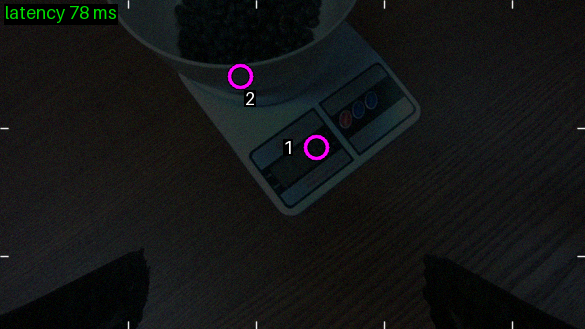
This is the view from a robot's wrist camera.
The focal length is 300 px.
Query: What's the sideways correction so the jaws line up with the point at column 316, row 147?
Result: 1.9 centimetres to the right
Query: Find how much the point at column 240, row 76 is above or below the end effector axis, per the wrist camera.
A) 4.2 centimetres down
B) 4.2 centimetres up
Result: B) 4.2 centimetres up
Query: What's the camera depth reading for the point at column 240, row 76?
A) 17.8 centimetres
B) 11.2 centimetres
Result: A) 17.8 centimetres
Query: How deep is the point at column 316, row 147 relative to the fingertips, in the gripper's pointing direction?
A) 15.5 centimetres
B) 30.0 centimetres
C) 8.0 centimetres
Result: A) 15.5 centimetres
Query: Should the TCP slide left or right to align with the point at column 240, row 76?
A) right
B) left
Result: B) left
